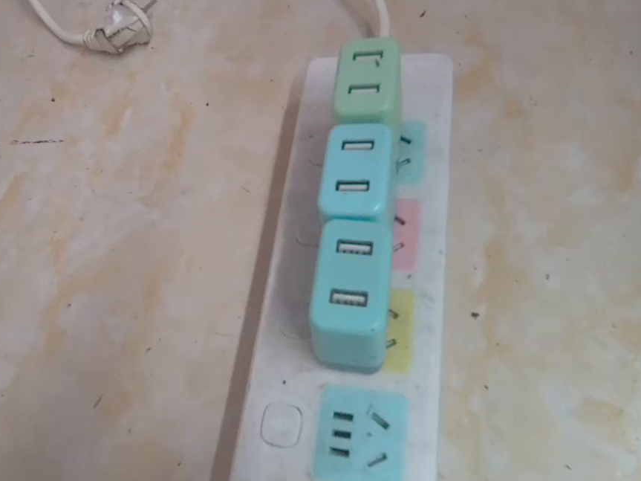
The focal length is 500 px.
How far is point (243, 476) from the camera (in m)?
0.195
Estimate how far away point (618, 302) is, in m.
0.221
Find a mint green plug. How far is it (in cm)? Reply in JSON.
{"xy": [371, 60], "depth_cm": 21.0}
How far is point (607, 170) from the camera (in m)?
0.247
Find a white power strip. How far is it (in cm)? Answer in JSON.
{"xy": [277, 441], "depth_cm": 19.7}
